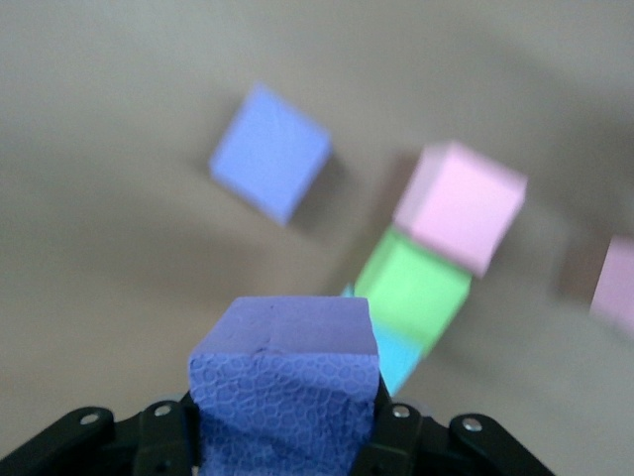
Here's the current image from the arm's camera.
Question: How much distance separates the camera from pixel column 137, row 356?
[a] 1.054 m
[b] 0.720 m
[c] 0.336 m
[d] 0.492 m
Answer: c

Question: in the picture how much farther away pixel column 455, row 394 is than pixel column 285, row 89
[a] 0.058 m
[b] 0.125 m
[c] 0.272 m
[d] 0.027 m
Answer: a

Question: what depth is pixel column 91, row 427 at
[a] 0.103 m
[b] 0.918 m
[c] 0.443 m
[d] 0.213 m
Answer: a

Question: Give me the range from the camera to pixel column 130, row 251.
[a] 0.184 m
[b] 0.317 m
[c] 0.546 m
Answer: b

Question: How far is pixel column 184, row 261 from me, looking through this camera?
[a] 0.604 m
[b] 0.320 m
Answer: b

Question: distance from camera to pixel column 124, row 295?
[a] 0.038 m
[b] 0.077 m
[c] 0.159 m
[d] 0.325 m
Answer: d

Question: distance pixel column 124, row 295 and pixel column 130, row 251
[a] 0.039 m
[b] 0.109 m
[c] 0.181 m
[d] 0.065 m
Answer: a

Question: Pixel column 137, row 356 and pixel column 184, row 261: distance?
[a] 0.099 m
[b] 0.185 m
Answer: a

